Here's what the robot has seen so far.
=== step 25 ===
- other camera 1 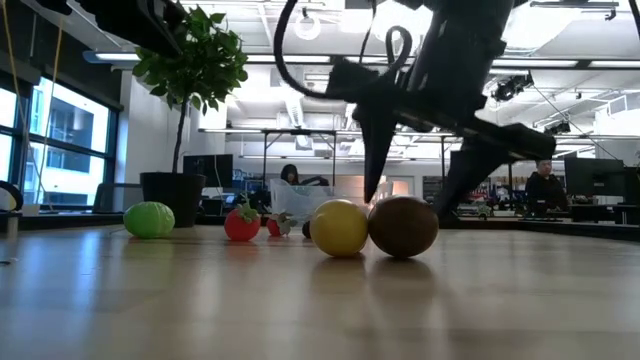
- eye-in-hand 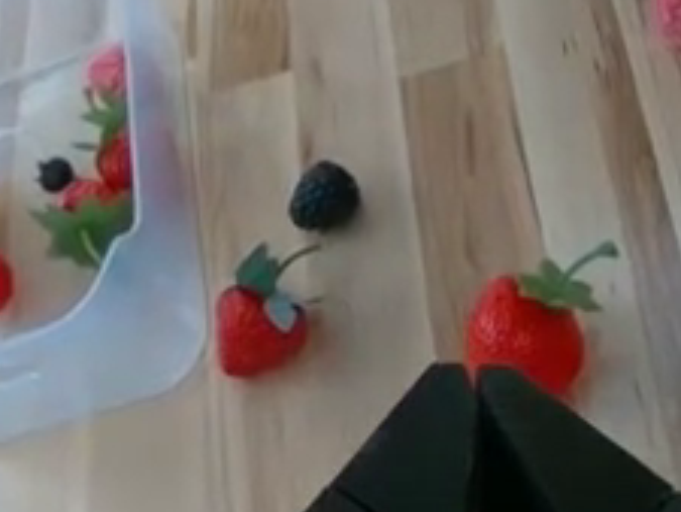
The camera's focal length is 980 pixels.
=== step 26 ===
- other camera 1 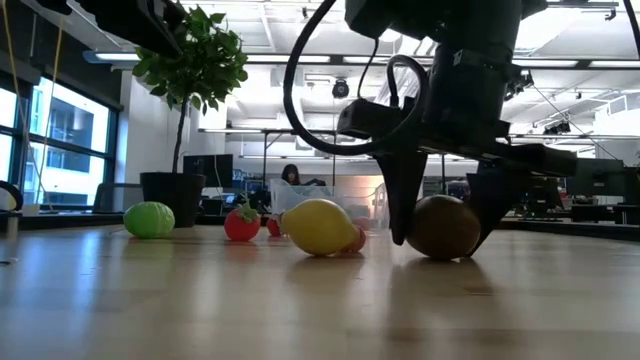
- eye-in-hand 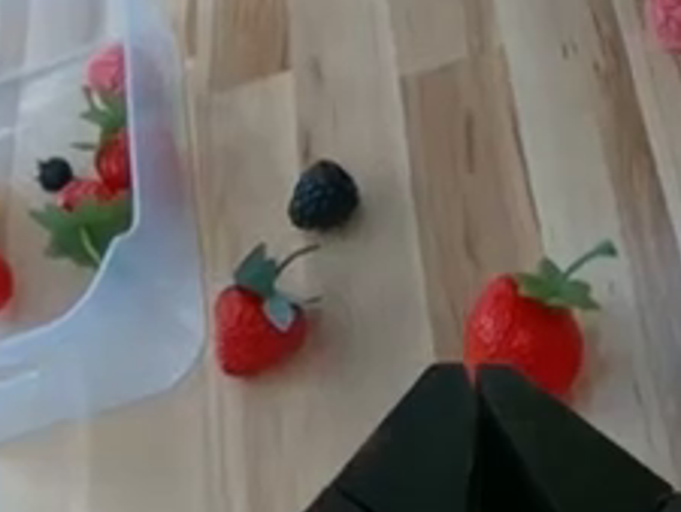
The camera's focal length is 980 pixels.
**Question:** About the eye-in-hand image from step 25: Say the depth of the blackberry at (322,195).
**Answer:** Approx. 35.0 cm.

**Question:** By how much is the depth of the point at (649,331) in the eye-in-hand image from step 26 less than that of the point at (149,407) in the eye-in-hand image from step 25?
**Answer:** 5.3 cm.

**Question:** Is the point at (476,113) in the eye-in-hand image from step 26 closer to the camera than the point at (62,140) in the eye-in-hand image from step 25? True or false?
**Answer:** True.

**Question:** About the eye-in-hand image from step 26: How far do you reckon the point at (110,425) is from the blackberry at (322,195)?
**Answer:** Approx. 11.3 cm.

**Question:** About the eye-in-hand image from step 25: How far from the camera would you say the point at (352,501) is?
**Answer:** Approx. 7.2 cm.

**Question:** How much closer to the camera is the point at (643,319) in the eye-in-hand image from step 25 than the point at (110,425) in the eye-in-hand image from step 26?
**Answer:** 5.2 cm.

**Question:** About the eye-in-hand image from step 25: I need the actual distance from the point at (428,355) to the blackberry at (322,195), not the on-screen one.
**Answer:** Approx. 6.9 cm.

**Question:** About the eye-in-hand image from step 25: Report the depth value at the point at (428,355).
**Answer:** Approx. 32.7 cm.

